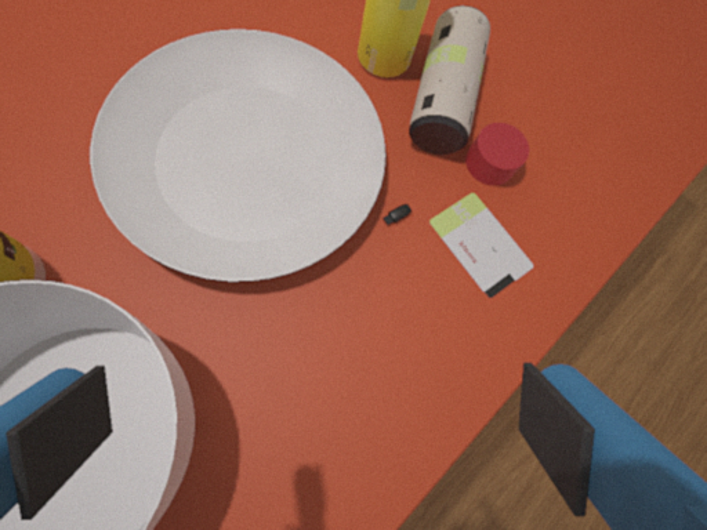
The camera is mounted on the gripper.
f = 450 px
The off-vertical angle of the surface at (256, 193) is 90°.
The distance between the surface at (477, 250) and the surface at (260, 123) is 22.5 centimeters.
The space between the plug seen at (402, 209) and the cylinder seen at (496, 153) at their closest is 7.3 centimeters.
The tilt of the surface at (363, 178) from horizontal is 33°.
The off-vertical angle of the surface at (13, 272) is 0°.
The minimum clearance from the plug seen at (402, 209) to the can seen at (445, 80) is 5.7 centimeters.
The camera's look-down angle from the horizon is 71°.
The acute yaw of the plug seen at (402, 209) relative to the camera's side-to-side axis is 34°.
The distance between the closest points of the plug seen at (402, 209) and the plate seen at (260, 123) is 2.5 centimeters.
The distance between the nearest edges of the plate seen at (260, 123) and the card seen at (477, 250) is 5.9 centimeters.
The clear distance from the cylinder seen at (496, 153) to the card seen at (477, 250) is 1.4 centimeters.
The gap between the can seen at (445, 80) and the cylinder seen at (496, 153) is 0.8 centimeters.
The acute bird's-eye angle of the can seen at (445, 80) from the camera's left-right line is 75°.
